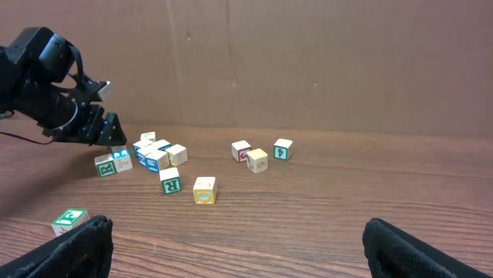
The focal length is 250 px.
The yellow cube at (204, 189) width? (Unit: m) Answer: Something like 0.035 m.
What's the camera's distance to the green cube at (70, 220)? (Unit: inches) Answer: The green cube at (70, 220) sits about 12.7 in away.
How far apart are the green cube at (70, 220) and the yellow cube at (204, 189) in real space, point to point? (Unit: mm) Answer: Close to 178 mm.
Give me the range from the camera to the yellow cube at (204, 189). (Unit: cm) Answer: It's roughly 37.1 cm from the lens.
